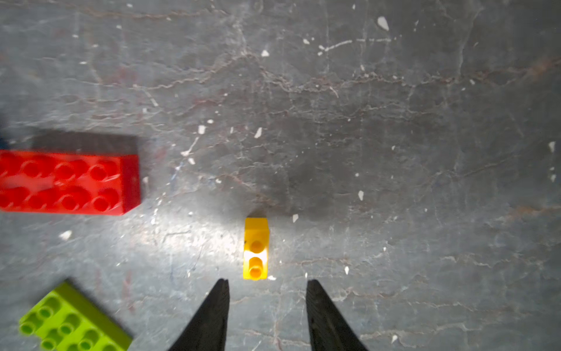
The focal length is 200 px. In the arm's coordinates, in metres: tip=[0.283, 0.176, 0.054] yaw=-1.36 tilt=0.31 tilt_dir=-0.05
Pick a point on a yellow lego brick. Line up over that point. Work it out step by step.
Yellow lego brick: pixel (256, 244)
Spot straight below the gripper: (268, 257)
Offset right in the picture ≈ -0.007 m
Offset up in the picture ≈ 0.009 m
Picture right, in the arm's axes = (cos(yaw), sin(yaw)) = (cos(-1.36), sin(-1.36)) = (0.209, -0.978)
Picture up, in the arm's axes = (-sin(yaw), cos(yaw)) = (0.978, 0.209)
Move = offset right × picture right + offset up × picture up = -0.007 × (0.209, -0.978) + 0.009 × (0.978, 0.209) = (0.007, 0.009) m
Goal = tip + move = (0.283, 0.176) + (0.007, 0.009) = (0.290, 0.185) m
Length of the move = √(0.007² + 0.009²) = 0.011 m
Lined up to begin with (within 0.02 m)? 0.011 < 0.02, so yes
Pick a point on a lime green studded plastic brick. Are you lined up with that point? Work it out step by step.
Lime green studded plastic brick: pixel (71, 325)
Spot straight below the gripper: (268, 257)
Offset right in the picture ≈ -0.129 m
Offset up in the picture ≈ -0.047 m
Picture right, in the arm's axes = (cos(yaw), sin(yaw)) = (cos(-1.36), sin(-1.36)) = (0.209, -0.978)
Picture up, in the arm's axes = (-sin(yaw), cos(yaw)) = (0.978, 0.209)
Move = offset right × picture right + offset up × picture up = -0.129 × (0.209, -0.978) + (-0.047) × (0.978, 0.209) = (-0.073, 0.116) m
Goal = tip + move = (0.283, 0.176) + (-0.073, 0.116) = (0.210, 0.292) m
Length of the move = √((-0.073)² + 0.116²) = 0.137 m
Lined up (within 0.02 m)? 0.137 ≥ 0.02, so no
